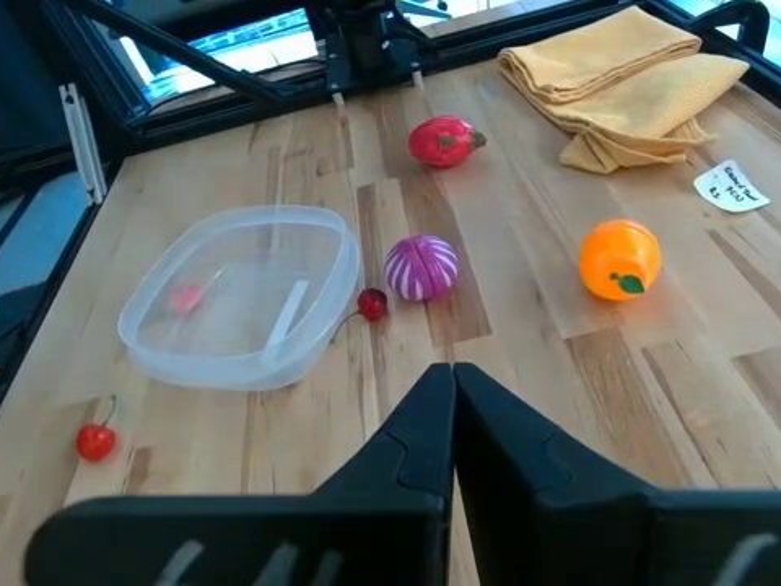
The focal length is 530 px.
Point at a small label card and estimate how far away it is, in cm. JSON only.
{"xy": [724, 186], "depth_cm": 43.5}
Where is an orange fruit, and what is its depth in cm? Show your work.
Position in the image: (619, 261)
Opposite edges: (580, 260), (661, 260)
Size in pixels = 661 − 580 = 81 px
Actual size ≈ 5.2 cm
Distance from the camera = focal length × actual size ÷ size in pixels = 530 × 5.2 ÷ 81 = 34.0 cm
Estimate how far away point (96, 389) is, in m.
0.417
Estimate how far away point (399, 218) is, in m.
0.498
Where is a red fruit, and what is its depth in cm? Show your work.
Position in the image: (446, 139)
Opposite edges: (420, 159), (468, 123)
Size in pixels = √((468 − 420)² + (159 − 123)²) = 60 px
Actual size ≈ 5.9 cm
Distance from the camera = focal length × actual size ÷ size in pixels = 530 × 5.9 ÷ 60 = 52.1 cm
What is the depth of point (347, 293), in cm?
38.9
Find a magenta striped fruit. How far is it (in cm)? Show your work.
Position in the image: (420, 269)
Opposite edges: (384, 267), (456, 267)
Size in pixels = 456 − 384 = 72 px
Actual size ≈ 5.5 cm
Distance from the camera = focal length × actual size ÷ size in pixels = 530 × 5.5 ÷ 72 = 40.5 cm
